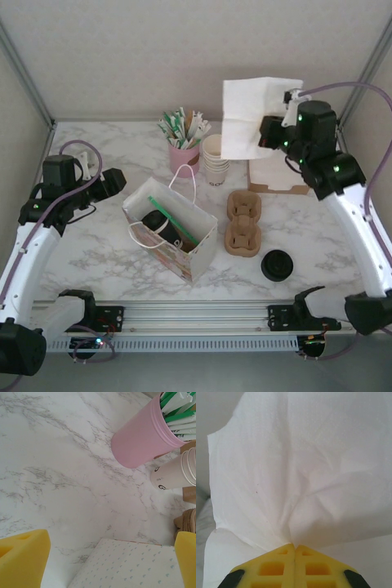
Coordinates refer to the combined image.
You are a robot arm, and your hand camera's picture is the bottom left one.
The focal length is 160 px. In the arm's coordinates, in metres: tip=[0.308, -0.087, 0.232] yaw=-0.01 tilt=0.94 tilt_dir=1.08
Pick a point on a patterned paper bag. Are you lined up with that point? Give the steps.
Patterned paper bag: at (128, 565)
Where the gripper would land if lowered vertically: (45, 536)
Offset right in the picture ~ 0.081 m
Offset up in the picture ~ -0.034 m
Picture right, in the arm's axes = (cos(yaw), sin(yaw)) = (cos(-0.01), sin(-0.01)) = (1.000, -0.010)
Picture up, in the arm's axes = (-sin(yaw), cos(yaw)) = (0.010, 1.000)
Move = offset right * picture right + offset up * picture up = 0.081 * (1.000, -0.010) + (-0.034) * (0.010, 1.000) = (0.081, -0.035) m
Target = tip + move = (0.308, -0.087) + (0.081, -0.035) = (0.389, -0.122) m
Length of the move = sqrt(0.081**2 + (-0.035)**2) = 0.088 m
Lined up (within 0.02 m)? 0.088 >= 0.02, so no
